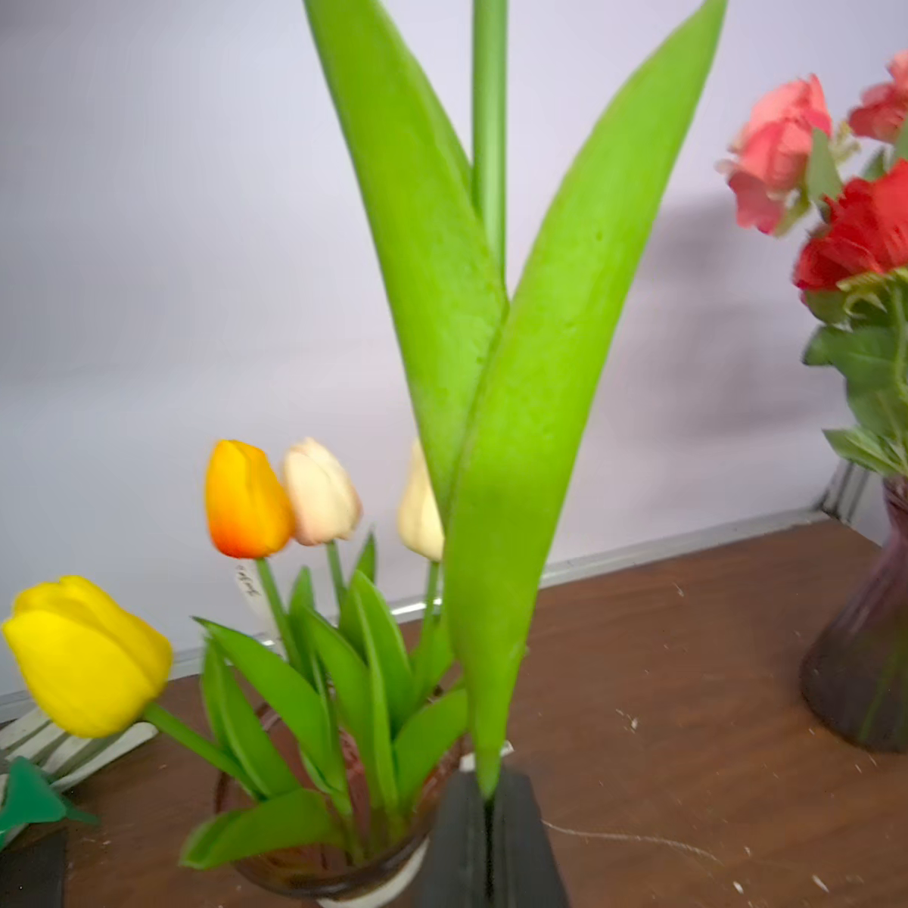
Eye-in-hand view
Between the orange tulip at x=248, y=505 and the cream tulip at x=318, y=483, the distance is 4 centimeters.
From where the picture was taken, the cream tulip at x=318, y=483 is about 23 centimeters away.
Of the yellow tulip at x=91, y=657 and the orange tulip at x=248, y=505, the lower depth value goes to the yellow tulip.
